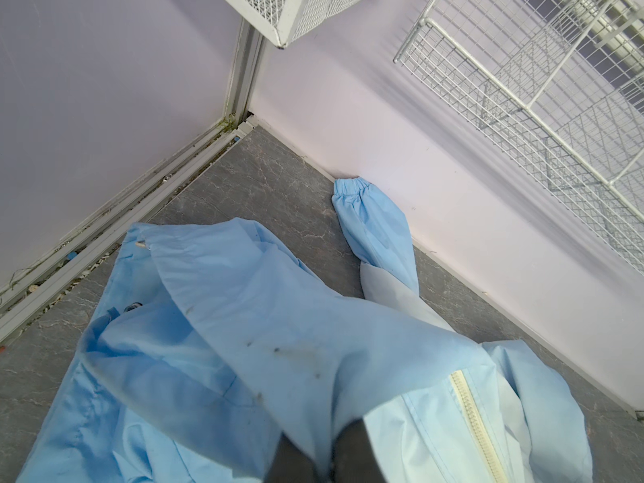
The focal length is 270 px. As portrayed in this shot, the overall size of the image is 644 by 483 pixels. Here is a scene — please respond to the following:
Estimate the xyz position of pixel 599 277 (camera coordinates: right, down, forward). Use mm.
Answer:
(520, 63, 516)

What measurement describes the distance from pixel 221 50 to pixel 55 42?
242 millimetres

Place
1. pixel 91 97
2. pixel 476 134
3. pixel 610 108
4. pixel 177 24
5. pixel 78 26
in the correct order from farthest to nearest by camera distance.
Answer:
pixel 476 134
pixel 610 108
pixel 177 24
pixel 91 97
pixel 78 26

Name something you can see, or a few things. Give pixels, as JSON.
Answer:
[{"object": "zipper", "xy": [474, 423]}]

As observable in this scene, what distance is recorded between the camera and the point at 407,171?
51.6 cm

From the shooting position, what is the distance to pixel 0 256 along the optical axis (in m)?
0.275

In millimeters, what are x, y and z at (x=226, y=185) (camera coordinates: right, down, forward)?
(-154, -84, 434)

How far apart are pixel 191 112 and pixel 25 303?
31.4cm

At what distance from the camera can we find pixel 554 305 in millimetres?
590

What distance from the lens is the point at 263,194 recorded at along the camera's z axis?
1.509ft

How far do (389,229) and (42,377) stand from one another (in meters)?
0.493

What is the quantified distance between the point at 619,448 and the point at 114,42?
3.543 ft

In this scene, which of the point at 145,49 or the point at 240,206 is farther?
the point at 240,206

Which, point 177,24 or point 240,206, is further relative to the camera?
point 240,206

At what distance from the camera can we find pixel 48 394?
0.815ft

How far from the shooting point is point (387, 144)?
49.4 centimetres

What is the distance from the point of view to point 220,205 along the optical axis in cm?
41.5

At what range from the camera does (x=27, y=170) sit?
25.1 centimetres
